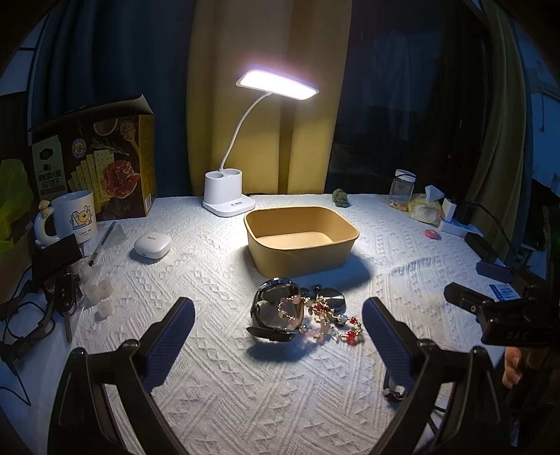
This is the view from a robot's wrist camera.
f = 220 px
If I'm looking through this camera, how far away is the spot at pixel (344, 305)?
260 mm from the camera.
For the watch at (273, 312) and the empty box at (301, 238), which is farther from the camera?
My answer is the empty box.
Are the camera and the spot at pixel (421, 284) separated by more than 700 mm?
No.
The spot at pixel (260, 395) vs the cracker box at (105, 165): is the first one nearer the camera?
Yes.
